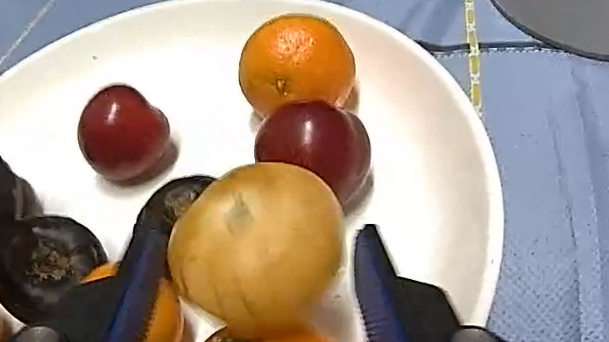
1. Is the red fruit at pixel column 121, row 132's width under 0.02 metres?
no
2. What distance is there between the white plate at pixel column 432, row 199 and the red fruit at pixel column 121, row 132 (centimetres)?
about 12 centimetres
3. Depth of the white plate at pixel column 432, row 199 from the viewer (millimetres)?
about 173 millimetres
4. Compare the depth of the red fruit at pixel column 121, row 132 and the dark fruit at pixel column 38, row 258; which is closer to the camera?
the dark fruit
